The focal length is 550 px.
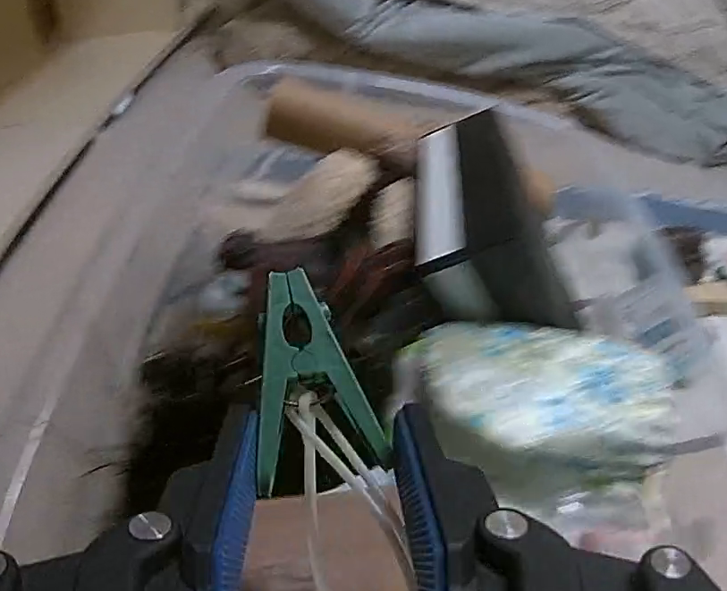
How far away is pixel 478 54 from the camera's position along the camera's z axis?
0.703 meters

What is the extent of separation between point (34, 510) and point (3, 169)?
566 millimetres

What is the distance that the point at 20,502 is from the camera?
0.120 meters

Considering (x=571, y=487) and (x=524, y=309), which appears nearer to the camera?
(x=571, y=487)

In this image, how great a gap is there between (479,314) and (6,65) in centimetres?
86.5

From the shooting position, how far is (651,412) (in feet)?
0.636

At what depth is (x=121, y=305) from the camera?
18.9 centimetres

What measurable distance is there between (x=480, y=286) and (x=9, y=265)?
46.3cm

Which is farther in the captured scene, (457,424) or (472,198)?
(472,198)

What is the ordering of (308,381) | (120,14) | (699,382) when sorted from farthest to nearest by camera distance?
(120,14)
(699,382)
(308,381)

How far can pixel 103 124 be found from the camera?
65.1 cm

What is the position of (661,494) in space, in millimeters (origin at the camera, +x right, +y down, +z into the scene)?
(115, 76, 179)

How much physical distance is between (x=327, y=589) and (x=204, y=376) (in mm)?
107

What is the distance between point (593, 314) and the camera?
31.0 centimetres

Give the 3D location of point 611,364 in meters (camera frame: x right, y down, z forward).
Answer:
(0.101, 0.028, 0.207)

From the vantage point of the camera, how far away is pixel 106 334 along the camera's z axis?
17.7cm

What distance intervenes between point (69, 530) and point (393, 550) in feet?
0.336

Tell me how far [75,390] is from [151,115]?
2.029 feet

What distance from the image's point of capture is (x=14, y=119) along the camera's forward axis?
62.7 centimetres

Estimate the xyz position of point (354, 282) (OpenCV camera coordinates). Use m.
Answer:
(-0.004, -0.006, 0.229)

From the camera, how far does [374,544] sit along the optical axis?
0.160 meters

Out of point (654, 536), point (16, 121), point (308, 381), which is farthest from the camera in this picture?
point (16, 121)

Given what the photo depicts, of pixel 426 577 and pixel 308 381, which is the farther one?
pixel 308 381
